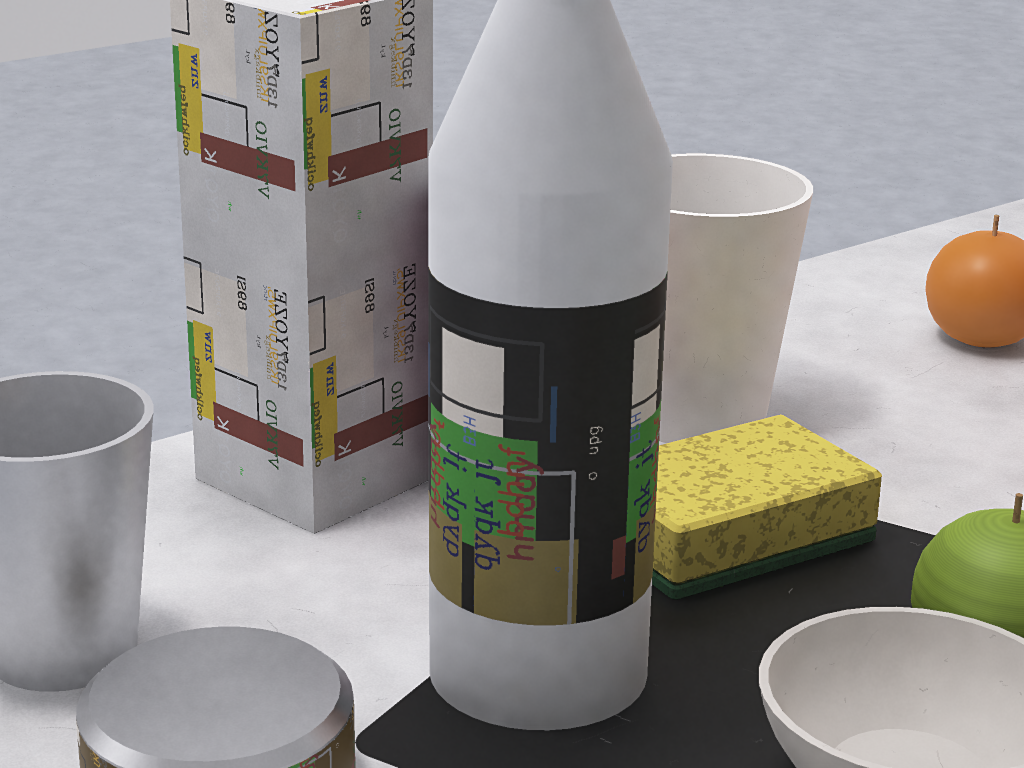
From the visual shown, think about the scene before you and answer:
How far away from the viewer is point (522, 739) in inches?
25.57

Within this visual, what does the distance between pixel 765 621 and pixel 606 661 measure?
0.307 ft

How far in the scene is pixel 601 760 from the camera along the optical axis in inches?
25.17

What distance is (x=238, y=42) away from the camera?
28.47 inches

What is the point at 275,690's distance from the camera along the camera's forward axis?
0.610 meters

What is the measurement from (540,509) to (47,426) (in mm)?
188

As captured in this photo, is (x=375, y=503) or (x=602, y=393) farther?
(x=375, y=503)

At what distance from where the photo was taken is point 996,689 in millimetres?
645

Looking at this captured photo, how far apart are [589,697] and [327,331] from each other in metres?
0.185

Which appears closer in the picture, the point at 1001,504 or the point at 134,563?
the point at 134,563

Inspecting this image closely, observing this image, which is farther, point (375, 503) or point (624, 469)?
point (375, 503)

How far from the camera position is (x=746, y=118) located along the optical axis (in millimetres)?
4779

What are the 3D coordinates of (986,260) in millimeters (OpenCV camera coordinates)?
(226, -59, 941)

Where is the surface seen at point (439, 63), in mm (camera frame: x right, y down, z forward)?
(-192, -847, 5222)

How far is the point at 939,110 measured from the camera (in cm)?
487.2

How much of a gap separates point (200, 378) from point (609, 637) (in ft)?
0.768

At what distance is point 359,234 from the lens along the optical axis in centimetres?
75.1
